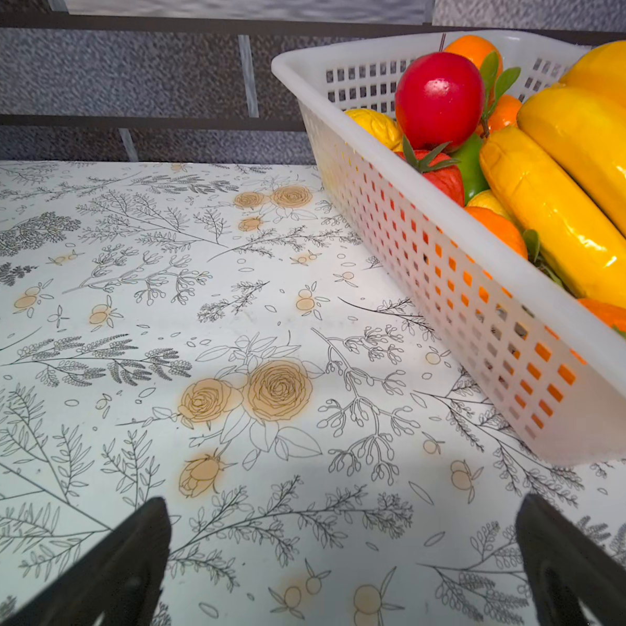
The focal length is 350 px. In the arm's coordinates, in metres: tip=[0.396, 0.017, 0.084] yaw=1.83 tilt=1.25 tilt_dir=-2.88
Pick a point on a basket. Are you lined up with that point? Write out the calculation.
Basket: pixel (430, 260)
Spot straight below the gripper: (340, 577)
Error right in the image ≈ 0.045 m
Error up in the image ≈ 0.115 m
Image right, in the arm's axes = (cos(yaw), sin(yaw)) = (cos(1.83), sin(1.83)) = (-0.256, 0.967)
Image up, in the arm's axes = (-sin(yaw), cos(yaw)) = (-0.967, -0.256)
Move = error right × image right + error up × image up = 0.045 × (-0.256, 0.967) + 0.115 × (-0.967, -0.256) = (-0.123, 0.014) m
New position = tip + move = (0.396, 0.017) + (-0.123, 0.014) = (0.273, 0.031) m
Distance to move = √((-0.123)² + 0.014²) = 0.124 m
Lined up (within 0.02 m)? 0.124 ≥ 0.02, so no
